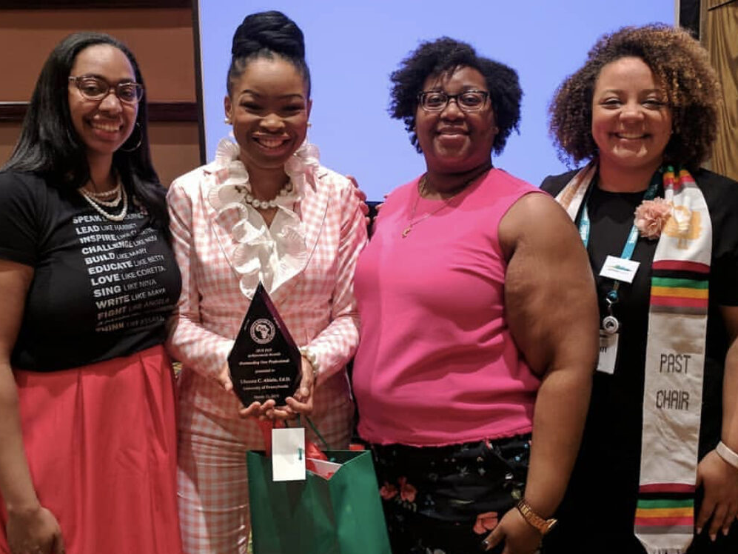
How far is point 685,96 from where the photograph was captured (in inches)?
70.0

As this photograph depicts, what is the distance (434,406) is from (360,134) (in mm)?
2572

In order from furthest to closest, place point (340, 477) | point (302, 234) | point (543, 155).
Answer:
1. point (543, 155)
2. point (302, 234)
3. point (340, 477)

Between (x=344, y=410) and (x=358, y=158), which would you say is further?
(x=358, y=158)

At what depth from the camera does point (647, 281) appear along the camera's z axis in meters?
1.72

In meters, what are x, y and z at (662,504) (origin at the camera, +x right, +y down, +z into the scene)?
(0.67, 0.52, 1.71)

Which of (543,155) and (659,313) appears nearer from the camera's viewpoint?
(659,313)

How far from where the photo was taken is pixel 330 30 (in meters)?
4.01

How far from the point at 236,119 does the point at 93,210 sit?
38cm

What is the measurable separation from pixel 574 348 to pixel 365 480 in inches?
19.9

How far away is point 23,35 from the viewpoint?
16.7ft

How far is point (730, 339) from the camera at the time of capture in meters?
1.74

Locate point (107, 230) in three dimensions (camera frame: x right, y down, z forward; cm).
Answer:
(-58, -10, 169)

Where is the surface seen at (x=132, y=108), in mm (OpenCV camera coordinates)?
(-548, -389, 1754)

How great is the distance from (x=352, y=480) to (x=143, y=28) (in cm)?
421

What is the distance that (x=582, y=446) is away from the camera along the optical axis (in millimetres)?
1786

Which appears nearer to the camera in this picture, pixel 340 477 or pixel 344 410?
pixel 340 477

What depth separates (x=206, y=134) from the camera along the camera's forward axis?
16.3ft

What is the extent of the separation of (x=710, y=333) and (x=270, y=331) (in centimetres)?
103

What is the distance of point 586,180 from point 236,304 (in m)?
0.93

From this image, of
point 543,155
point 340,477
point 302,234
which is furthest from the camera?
point 543,155

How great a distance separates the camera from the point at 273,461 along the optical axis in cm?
156

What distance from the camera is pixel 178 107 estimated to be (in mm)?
4973
